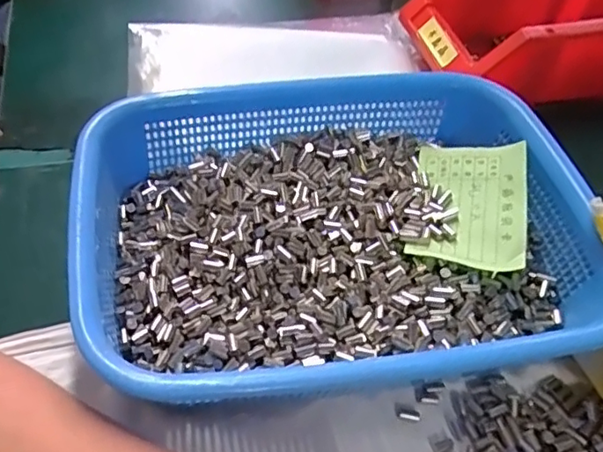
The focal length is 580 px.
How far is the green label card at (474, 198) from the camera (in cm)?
35.7
